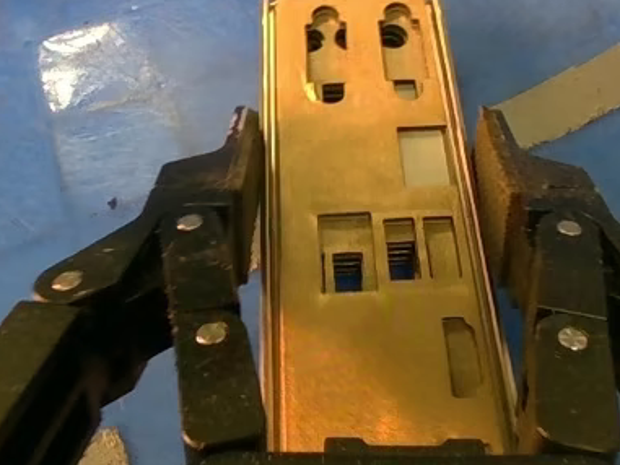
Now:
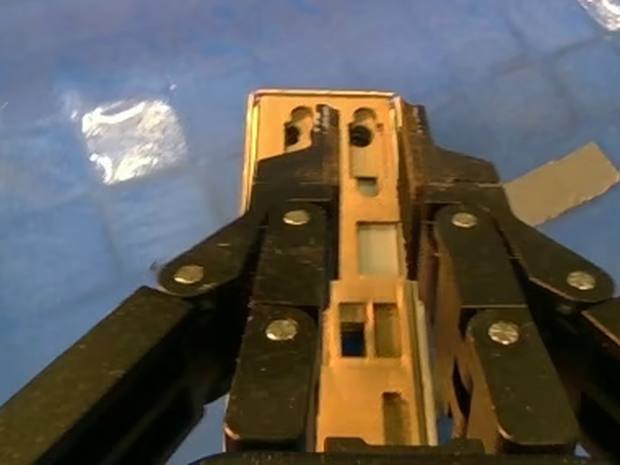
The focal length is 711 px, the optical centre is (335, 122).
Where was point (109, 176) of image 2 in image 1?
[64, 108]
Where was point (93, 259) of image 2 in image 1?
[43, 199]
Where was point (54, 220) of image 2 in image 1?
[1, 158]
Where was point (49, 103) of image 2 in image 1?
out of view
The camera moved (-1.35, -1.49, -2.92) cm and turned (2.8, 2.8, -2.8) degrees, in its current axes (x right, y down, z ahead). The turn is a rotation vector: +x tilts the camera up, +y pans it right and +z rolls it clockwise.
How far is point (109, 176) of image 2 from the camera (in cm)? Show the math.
Match in image 1: (64, 108)
Lens distortion: small
With the camera's turn undone = (64, 108) rotated by (-2.8, -2.8, 2.8) degrees = (24, 128)
Disparity in x = 24 - 109 = -85 px
Pixels from centre = 24 - 335 = -311 px
Depth = (focal length · move right - pixels from centre · move ahead) / disparity = (711 · (-1.35) - (-311) · (-2.92)) / (-85) = (-959.85 - 908.12) / (-85) = -1867.97 / (-85) = 22.0 cm
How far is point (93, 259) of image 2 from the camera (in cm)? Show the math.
Match in image 1: (43, 199)
Lens distortion: small
With the camera's turn undone = (43, 199) rotated by (-2.8, -2.8, 2.8) degrees = (-5, 221)
Disparity in x = -5 - 93 = -98 px
Pixels from centre = -5 - 335 = -340 px
Depth = (focal length · move right - pixels from centre · move ahead) / disparity = (711 · (-1.35) - (-340) · (-2.92)) / (-98) = (-959.85 - 992.8) / (-98) = -1952.65 / (-98) = 19.9 cm
